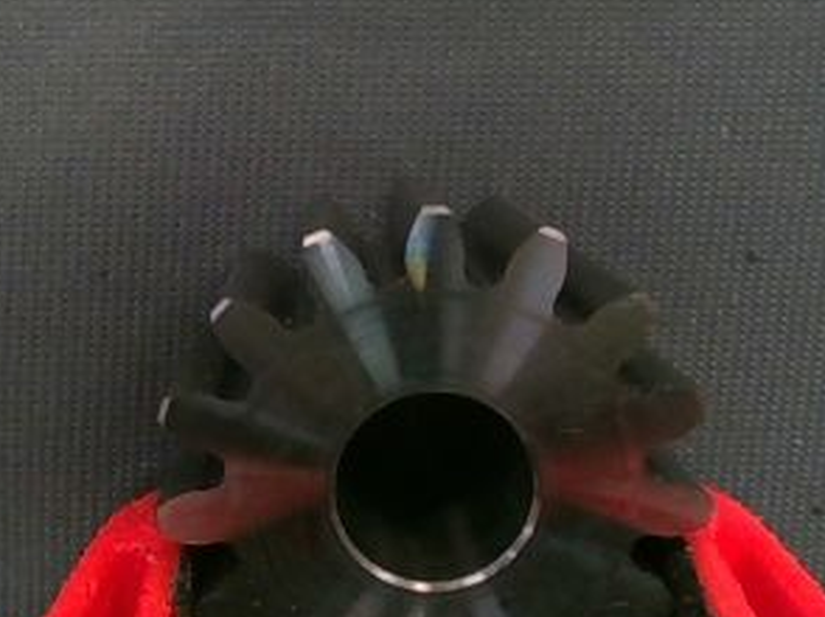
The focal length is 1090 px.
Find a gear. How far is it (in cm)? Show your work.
Location: (405, 511)
Endpoints: (168, 486), (661, 461)
Size in pixels = √((661 − 168)² + (486 − 461)²) = 494 px
Real size ≈ 3.7 cm
Depth = focal length × real size ÷ size in pixels = 1090 × 3.7 ÷ 494 = 8.2 cm
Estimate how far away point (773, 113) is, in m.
0.109
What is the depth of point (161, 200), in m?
0.111
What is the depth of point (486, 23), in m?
0.107
